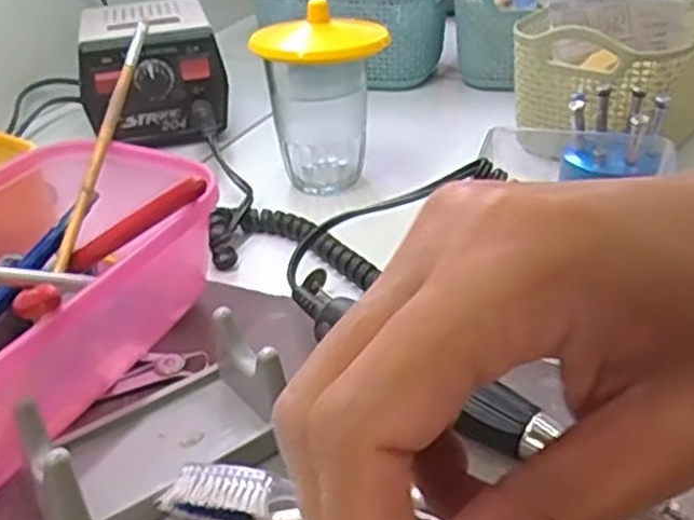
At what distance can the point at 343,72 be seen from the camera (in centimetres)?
48.2

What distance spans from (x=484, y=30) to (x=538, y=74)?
0.142 metres

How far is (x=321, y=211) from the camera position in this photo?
0.498m

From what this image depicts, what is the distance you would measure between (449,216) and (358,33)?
349 mm

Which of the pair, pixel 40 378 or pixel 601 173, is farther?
pixel 601 173

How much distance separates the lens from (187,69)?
0.559 meters

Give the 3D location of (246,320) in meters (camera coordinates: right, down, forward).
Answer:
(-0.050, 0.030, 0.391)

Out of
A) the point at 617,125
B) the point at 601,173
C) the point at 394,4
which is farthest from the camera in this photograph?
the point at 394,4

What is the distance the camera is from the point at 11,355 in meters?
0.274

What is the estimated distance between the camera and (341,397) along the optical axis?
0.131 meters

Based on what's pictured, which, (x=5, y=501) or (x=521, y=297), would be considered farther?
(x=5, y=501)

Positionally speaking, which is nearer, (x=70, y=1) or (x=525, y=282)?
(x=525, y=282)

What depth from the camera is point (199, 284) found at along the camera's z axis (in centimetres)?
39.9

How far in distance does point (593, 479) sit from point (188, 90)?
1.590ft

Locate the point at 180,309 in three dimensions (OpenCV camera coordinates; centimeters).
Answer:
(-8.1, 2.4, 38.3)

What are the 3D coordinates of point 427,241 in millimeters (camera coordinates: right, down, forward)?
(16, -4, 154)

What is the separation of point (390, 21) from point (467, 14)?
0.063 metres

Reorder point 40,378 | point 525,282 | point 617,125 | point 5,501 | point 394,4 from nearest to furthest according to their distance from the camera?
1. point 525,282
2. point 5,501
3. point 40,378
4. point 617,125
5. point 394,4

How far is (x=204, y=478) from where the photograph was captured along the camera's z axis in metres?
0.277

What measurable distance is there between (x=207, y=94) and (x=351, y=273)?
0.750ft

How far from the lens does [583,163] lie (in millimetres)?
444

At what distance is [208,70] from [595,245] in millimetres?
470

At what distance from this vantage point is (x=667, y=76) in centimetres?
47.5
